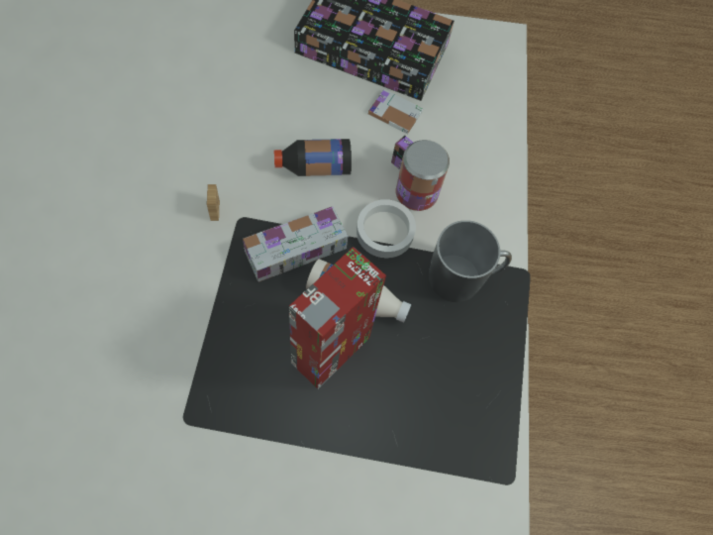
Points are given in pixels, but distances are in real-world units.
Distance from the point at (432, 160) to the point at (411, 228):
4.6 in
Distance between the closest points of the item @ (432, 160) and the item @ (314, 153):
3.1 in
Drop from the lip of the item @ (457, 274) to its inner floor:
4.2 in
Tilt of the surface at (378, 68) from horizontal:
90°
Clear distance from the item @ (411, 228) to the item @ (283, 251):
1.0 in
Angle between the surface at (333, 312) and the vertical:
90°
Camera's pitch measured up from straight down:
25°
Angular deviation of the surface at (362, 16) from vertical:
90°
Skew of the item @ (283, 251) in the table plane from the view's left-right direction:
25°
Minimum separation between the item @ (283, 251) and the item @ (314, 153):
2.8 in
